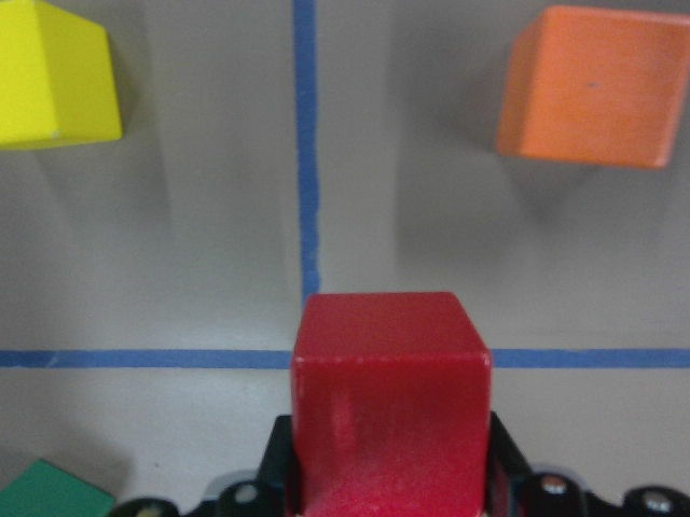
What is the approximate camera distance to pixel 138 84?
0.228 meters

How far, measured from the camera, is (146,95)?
229 mm

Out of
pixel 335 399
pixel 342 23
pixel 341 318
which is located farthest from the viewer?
pixel 342 23

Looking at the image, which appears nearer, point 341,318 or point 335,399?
point 335,399

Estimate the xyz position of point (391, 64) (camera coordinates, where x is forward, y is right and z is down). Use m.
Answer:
(0.216, 0.020, -0.085)

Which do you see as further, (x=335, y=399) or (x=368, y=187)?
(x=368, y=187)

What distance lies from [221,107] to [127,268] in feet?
0.303

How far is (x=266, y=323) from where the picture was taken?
0.247m

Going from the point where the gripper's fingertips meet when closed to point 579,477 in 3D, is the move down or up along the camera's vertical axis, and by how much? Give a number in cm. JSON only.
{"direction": "down", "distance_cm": 5.1}

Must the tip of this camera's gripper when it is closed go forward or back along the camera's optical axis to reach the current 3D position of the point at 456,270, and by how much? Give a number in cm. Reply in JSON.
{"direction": "forward", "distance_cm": 7.2}

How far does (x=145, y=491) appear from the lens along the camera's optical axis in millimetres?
276

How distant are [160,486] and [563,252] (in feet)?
0.793

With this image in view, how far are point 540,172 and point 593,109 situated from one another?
0.054 m

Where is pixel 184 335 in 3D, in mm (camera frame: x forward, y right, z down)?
(252, -81, 38)

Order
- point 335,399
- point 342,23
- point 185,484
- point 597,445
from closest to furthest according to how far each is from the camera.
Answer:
point 335,399, point 342,23, point 597,445, point 185,484

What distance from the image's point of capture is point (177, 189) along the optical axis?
0.775 ft

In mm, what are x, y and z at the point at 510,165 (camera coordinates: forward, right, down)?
(219, 72, -42)

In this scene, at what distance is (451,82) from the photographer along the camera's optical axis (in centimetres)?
21.5

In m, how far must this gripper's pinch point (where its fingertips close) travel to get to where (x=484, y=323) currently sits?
0.097

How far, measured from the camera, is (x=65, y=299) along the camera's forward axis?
10.03 inches

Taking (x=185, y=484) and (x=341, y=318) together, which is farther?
(x=185, y=484)

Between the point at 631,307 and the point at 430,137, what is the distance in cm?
12.0

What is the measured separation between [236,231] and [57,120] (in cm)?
8.5

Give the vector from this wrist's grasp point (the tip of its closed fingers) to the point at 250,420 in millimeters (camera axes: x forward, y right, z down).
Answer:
(99, -62, 25)

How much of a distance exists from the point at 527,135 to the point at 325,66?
0.096m

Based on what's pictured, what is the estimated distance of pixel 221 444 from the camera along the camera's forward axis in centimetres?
26.4

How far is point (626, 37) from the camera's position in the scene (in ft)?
0.526
